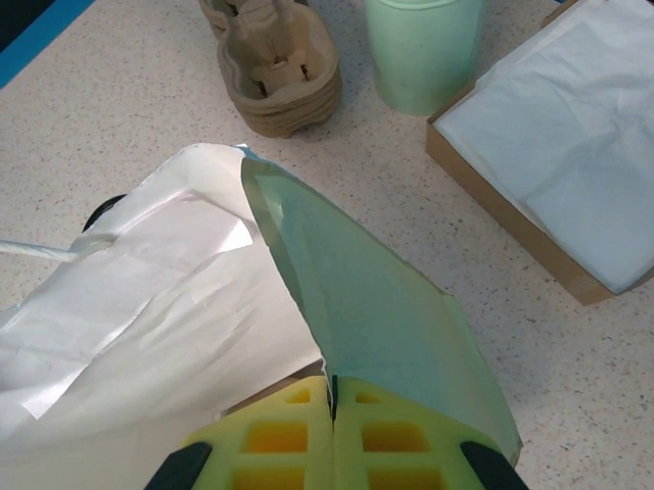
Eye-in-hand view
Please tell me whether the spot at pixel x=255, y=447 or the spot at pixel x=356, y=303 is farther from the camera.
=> the spot at pixel x=356, y=303
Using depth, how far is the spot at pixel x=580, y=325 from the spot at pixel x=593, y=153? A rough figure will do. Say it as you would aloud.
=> one hundred forty-five millimetres
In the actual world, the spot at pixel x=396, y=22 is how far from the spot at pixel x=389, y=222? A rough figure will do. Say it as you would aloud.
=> one hundred seventy-three millimetres
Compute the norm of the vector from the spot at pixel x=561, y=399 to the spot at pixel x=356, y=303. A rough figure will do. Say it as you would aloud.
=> three hundred nine millimetres
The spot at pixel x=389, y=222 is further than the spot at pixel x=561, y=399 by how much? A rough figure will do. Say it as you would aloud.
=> seventy millimetres
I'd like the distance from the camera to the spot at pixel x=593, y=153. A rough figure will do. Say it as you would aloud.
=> three hundred twenty-eight millimetres
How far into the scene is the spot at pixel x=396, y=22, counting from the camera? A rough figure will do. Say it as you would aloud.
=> three hundred fourteen millimetres
